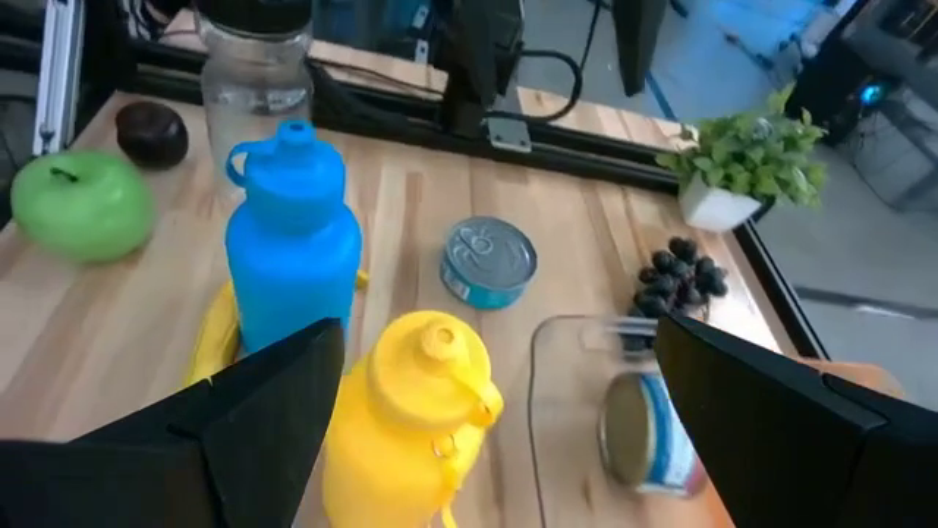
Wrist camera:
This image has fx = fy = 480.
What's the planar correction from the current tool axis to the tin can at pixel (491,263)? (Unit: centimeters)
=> right: 1.0, then down: 9.6
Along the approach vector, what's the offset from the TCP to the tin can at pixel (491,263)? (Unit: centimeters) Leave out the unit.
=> 30.0
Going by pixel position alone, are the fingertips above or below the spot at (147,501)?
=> above
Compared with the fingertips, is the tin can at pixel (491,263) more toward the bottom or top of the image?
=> top
